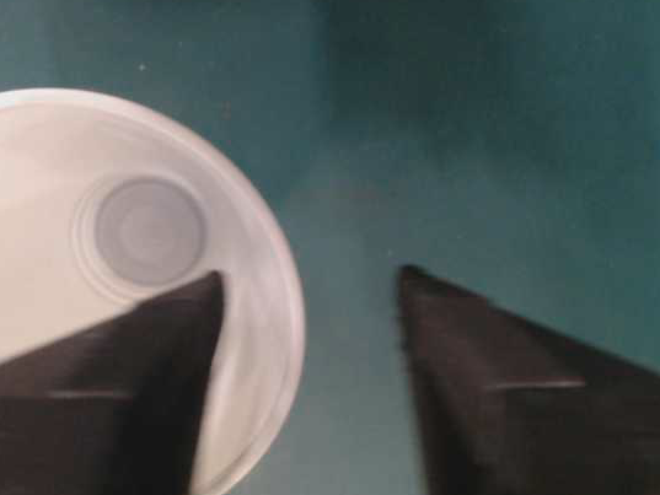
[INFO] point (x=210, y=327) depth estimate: 135 millimetres
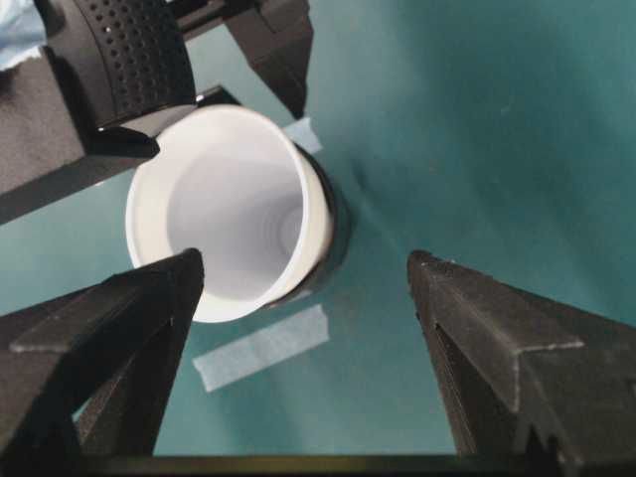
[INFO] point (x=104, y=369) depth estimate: 100 millimetres
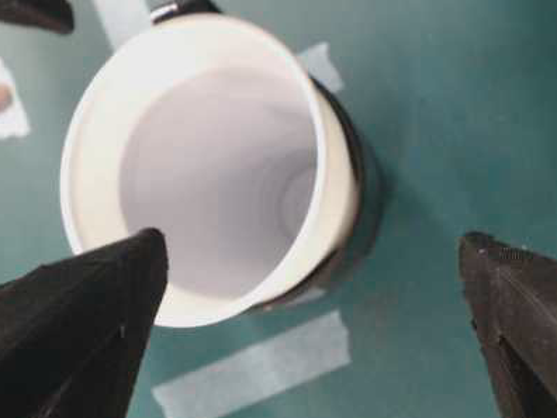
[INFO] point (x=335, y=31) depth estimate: 314 millimetres
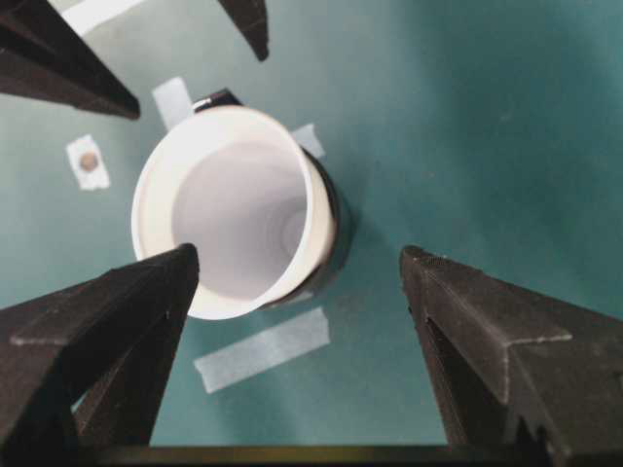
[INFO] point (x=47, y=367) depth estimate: 83 millimetres
